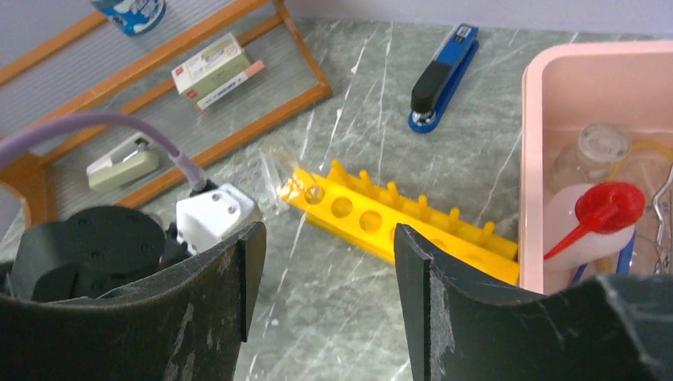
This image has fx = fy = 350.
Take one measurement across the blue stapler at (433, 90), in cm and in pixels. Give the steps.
Real size ≈ 14.8 cm
Opposite edges: (413, 129), (468, 25)
Size in the image = √((468 - 413)² + (129 - 25)²) = 118 px
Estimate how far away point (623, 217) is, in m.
0.225
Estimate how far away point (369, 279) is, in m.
0.393
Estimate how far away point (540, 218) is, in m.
0.234
